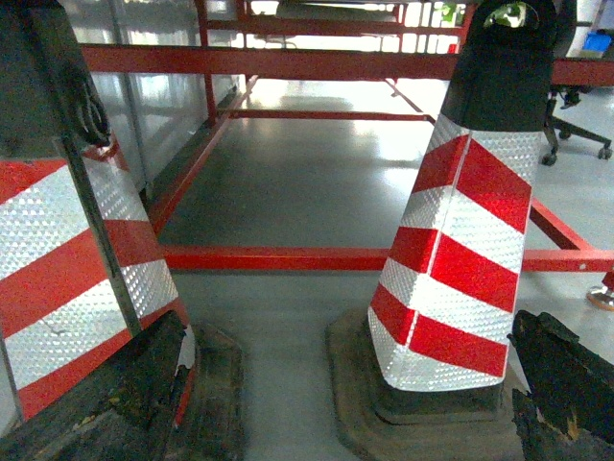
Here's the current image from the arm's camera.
I'd like to know the distance between the traffic cone at (456,260) and pixel (432,239).
about 45 millimeters
Is the traffic cone at (456,260) nearer to the camera than pixel (159,159), or the other way round?
the traffic cone at (456,260)
What distance is pixel (146,139) from the camera at?
about 1230 millimeters
What's the length of the vector from pixel (76,58) to pixel (146,139)?
about 912 millimeters
For this image, is pixel (109,431) less than 100 millimeters away from the camera? Yes or no?
yes
Which object, pixel (496,352) or pixel (432,239), has more distance to the camera?
pixel (496,352)
Work out how far pixel (452,130) is from the camera's viewpoint.
about 487 millimeters
